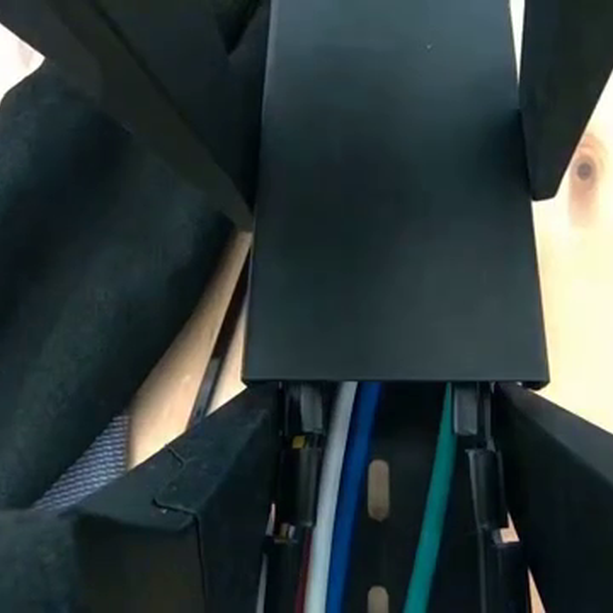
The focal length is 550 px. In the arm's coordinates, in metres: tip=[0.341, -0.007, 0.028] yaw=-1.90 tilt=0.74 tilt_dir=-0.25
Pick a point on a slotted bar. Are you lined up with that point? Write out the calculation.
Slotted bar: at (404, 469)
Going straight down, the gripper lands at: (395, 408)
Error right in the image: about 0.002 m
Error up in the image: about -0.009 m
Image right, in the arm's axes = (cos(yaw), sin(yaw)) = (cos(-1.90), sin(-1.90)) = (-0.323, -0.946)
Image up, in the arm's axes = (-sin(yaw), cos(yaw)) = (0.946, -0.323)
Move = error right * image right + error up * image up = 0.002 * (-0.323, -0.946) + (-0.009) * (0.946, -0.323) = (-0.009, 0.001) m
Target = tip + move = (0.341, -0.007) + (-0.009, 0.001) = (0.332, -0.006) m
Distance to move = sqrt((-0.009)^2 + 0.001^2) = 0.009 m
Lined up (within 0.02 m)? 0.009 < 0.02, so yes
